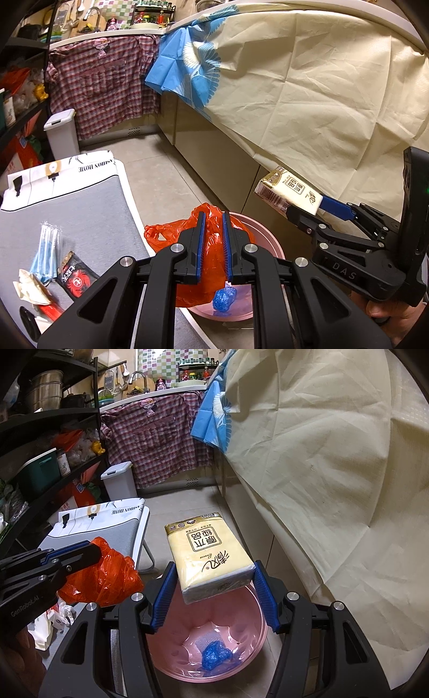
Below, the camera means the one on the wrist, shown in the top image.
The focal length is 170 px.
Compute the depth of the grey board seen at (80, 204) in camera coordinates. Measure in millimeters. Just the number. 270
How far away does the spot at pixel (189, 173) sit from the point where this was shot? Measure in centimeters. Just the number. 94.3
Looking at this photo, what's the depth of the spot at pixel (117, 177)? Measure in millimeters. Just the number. 353
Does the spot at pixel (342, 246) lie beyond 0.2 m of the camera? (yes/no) no
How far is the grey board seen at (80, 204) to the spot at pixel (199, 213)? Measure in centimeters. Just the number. 32.2
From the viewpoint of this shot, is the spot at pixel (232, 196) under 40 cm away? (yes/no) no
